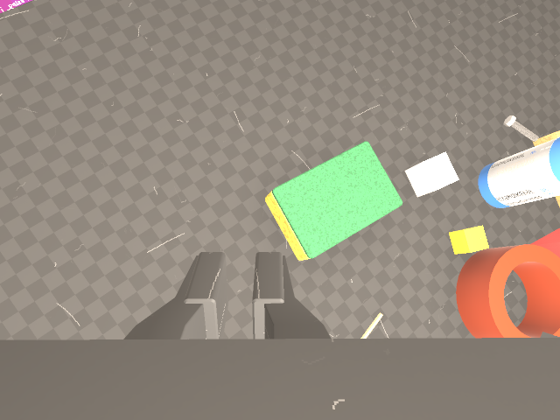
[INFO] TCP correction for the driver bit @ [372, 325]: 10.8 centimeters right; 20.3 centimeters down
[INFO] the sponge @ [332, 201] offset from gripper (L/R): 6.5 centimeters right
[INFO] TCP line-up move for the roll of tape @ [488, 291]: 21.9 centimeters right; 16.4 centimeters down
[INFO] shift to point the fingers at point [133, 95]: 12.7 centimeters left; 0.8 centimeters up
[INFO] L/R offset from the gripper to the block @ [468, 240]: 21.6 centimeters right
